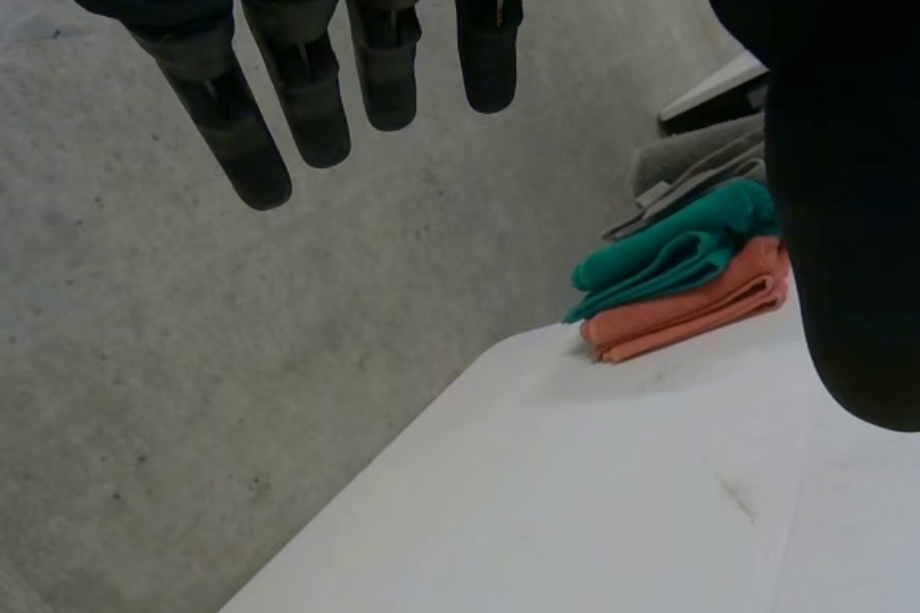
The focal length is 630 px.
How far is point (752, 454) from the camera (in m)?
0.417
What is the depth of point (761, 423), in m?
0.444
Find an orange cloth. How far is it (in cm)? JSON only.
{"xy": [750, 289], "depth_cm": 59.9}
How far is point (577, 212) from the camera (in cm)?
128.4
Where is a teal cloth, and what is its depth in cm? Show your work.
Position in the image: (690, 246)
Edge pixels: (651, 226), (684, 290)
Size in the image = √((684 - 651)² + (290 - 226)²) = 72 px
Real size ≈ 7.3 cm
Depth = focal length · real size / size in the image = 630 · 7.3 / 72 = 63.9 cm
